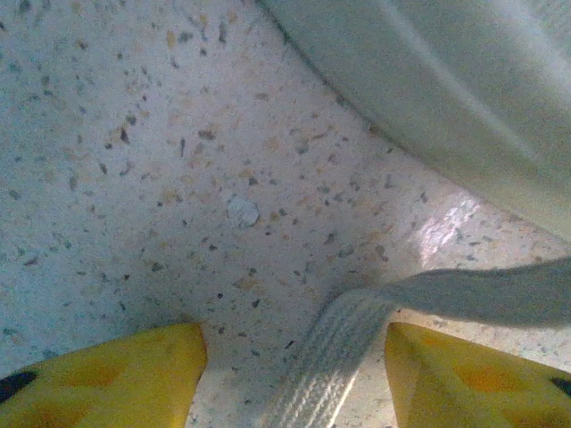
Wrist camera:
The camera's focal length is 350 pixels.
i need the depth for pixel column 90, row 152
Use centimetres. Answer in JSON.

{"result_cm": 8.0}

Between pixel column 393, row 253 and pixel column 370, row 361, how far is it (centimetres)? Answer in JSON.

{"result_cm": 3.2}

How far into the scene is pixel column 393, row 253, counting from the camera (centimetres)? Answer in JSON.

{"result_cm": 8.9}

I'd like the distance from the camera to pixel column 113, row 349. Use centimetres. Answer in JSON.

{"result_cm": 7.4}

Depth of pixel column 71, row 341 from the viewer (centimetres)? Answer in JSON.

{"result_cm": 9.0}

